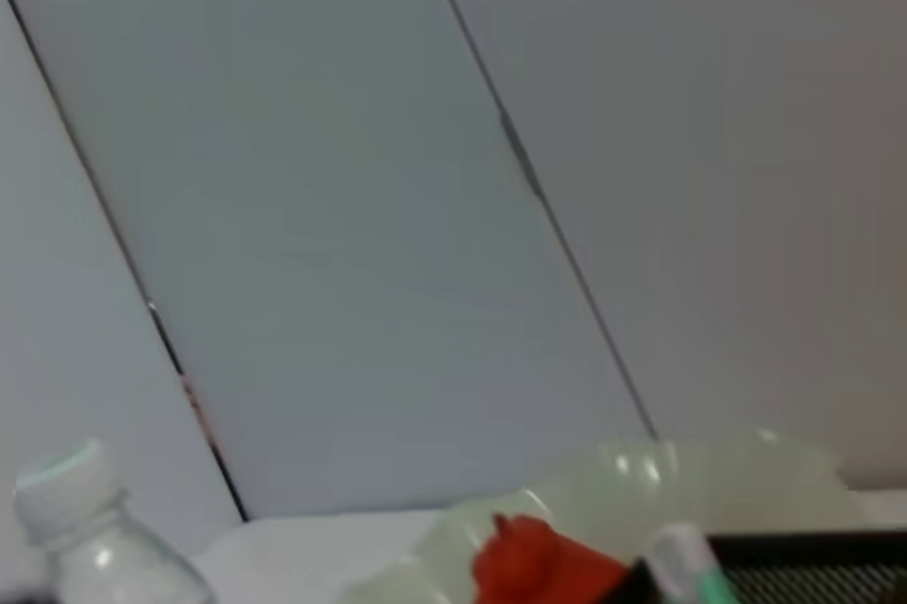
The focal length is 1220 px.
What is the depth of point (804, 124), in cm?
52.1
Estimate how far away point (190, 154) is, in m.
0.850
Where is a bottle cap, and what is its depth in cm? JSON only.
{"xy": [61, 493], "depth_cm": 36.8}
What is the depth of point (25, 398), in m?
0.890
